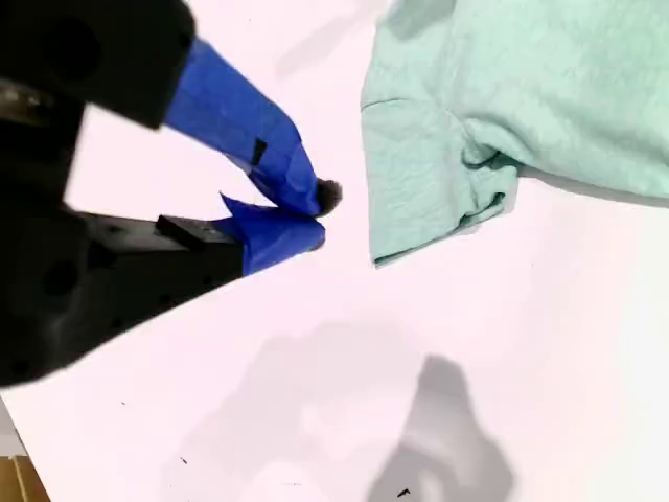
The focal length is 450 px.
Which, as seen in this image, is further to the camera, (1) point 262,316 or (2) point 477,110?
(1) point 262,316

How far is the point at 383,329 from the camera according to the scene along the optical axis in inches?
6.55

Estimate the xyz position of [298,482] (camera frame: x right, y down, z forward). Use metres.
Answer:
(-0.023, 0.102, 0.177)

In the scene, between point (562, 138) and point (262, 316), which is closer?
point (562, 138)

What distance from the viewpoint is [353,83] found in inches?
7.52

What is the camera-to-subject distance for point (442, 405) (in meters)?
0.149

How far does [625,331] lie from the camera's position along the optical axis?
121 mm

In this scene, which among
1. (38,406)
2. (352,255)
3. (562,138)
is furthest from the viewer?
(38,406)

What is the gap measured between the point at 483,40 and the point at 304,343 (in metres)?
0.139

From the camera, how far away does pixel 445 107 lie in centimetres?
15.3

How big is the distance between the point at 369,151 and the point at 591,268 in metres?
0.088

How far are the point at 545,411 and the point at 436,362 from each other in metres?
0.036

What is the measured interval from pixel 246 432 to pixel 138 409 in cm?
8.0

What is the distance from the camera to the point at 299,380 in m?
0.185

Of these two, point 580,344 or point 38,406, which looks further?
point 38,406

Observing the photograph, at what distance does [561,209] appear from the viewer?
13.4 cm

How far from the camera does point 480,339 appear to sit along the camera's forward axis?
0.145 meters

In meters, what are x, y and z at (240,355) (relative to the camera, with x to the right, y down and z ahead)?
(-0.053, 0.057, 0.205)

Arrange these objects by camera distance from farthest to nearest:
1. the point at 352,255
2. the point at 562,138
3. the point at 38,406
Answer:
1. the point at 38,406
2. the point at 352,255
3. the point at 562,138

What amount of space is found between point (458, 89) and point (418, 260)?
2.54 inches

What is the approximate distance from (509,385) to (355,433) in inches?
2.45

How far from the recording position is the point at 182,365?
227 mm

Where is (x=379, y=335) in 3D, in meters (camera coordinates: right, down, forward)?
(0.008, 0.038, 0.167)
